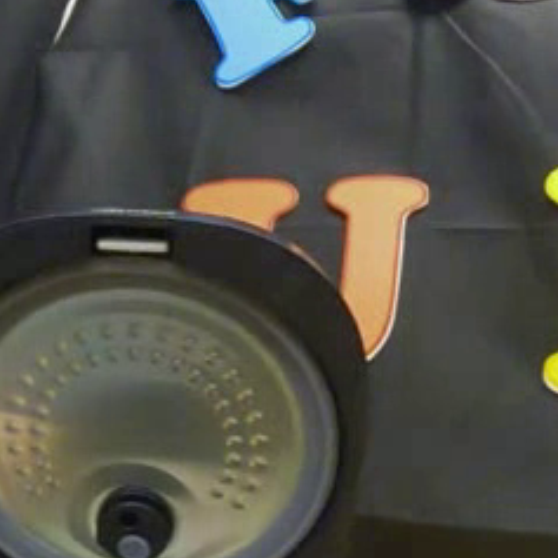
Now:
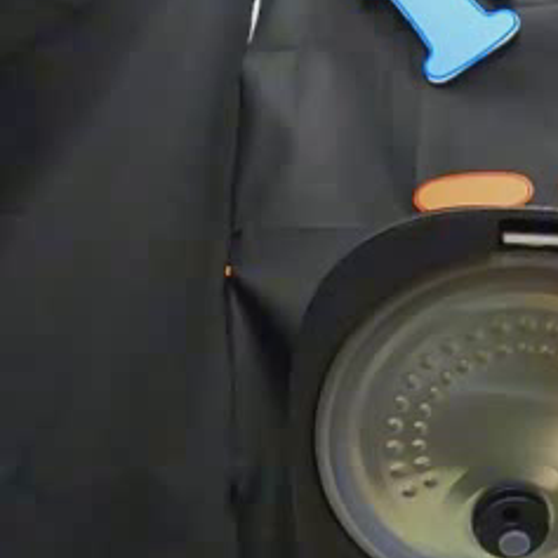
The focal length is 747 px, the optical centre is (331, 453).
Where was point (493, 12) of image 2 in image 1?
[292, 19]
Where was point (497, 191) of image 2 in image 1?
[260, 198]
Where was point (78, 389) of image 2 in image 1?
out of view
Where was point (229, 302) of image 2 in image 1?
out of view
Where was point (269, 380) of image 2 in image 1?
hidden
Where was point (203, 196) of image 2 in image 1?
out of view
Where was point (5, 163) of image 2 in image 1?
out of view
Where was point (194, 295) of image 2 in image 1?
out of view
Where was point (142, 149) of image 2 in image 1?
out of view
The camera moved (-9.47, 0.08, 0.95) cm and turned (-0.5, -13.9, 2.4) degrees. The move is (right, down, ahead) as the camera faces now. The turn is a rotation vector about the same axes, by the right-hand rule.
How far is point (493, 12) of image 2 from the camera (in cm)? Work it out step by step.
Match in image 1: (292, 19)
Lens distortion: too large to triangulate
Depth by eye: about 83.9 cm
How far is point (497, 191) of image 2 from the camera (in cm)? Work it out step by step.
Match in image 1: (260, 198)
Lens distortion: too large to triangulate
Depth by eye: about 85.7 cm
